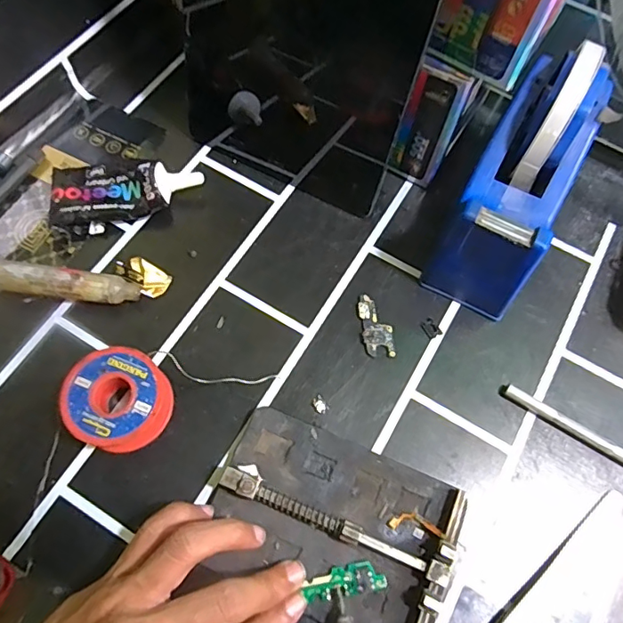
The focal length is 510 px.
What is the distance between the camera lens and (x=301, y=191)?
36.9 cm

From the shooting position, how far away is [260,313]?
0.331 meters

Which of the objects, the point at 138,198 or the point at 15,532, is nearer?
the point at 15,532

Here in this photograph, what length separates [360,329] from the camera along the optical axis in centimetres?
32.7

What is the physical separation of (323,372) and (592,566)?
18.1cm

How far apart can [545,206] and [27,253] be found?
13.16 inches

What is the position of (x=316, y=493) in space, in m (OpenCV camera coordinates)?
(0.003, 0.100, 0.281)

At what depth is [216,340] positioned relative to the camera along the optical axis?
0.321 m

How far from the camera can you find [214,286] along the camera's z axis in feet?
1.100

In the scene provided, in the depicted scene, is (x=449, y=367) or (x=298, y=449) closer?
(x=298, y=449)

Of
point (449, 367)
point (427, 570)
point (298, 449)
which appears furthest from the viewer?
point (449, 367)

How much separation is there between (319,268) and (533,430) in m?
0.167

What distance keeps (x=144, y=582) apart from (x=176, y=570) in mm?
14

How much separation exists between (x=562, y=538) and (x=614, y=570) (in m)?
0.030

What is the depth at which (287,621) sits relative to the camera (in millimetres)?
250

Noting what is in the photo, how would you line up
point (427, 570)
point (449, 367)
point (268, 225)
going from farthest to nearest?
point (268, 225) → point (449, 367) → point (427, 570)

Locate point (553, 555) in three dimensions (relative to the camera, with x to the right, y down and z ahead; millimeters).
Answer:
(131, 133, 279)

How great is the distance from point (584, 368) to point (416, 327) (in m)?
0.109

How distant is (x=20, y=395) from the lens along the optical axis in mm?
302

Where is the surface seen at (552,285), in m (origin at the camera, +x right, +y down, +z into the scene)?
(0.164, -0.018, 0.349)

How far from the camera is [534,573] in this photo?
0.900 feet

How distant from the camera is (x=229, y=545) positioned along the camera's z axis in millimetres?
244

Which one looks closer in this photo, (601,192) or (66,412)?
(66,412)
